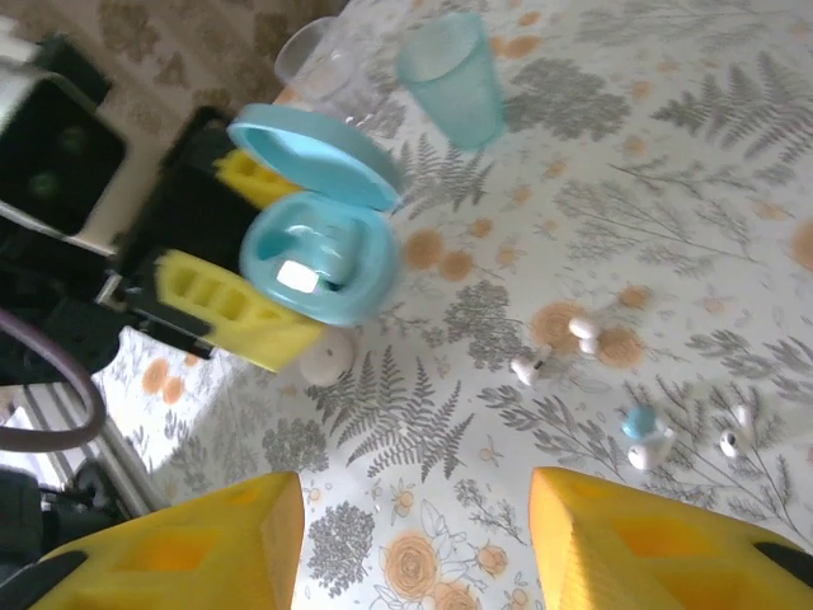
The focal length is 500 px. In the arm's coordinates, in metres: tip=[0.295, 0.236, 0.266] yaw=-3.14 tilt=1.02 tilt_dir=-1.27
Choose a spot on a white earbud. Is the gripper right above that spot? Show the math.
White earbud: at (644, 456)
Where the gripper would land: (600, 552)
Gap right in the picture ≈ 0.036 m
Gap up in the picture ≈ 0.051 m
Picture right, in the arm's axes = (cos(yaw), sin(yaw)) = (cos(-3.14), sin(-3.14)) = (-1.000, -0.002)
Picture up, in the arm's axes = (-sin(yaw), cos(yaw)) = (0.002, -1.000)
Move = gap right · picture right + gap up · picture up = 0.036 · (-1.000, -0.002) + 0.051 · (0.002, -1.000) = (-0.036, -0.051) m
Goal = tip + move = (0.295, 0.236) + (-0.036, -0.051) = (0.259, 0.185) m
Length of the move = √((-0.036)² + (-0.051)²) = 0.062 m
Lined up (within 0.02 m)? 0.062 ≥ 0.02, so no
